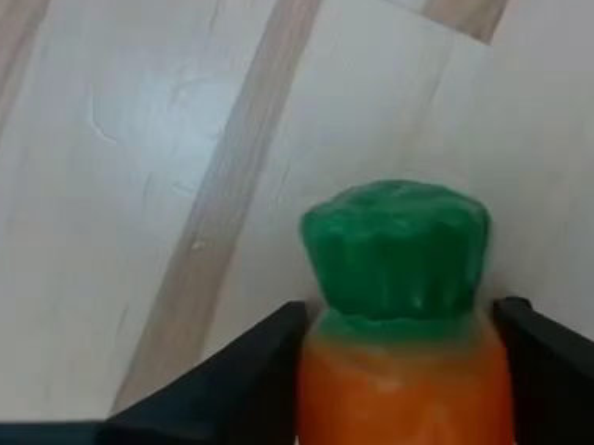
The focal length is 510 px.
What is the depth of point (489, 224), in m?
0.107
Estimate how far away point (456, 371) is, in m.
0.081
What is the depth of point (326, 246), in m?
0.088
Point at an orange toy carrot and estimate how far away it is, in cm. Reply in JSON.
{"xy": [403, 409], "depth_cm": 7.9}
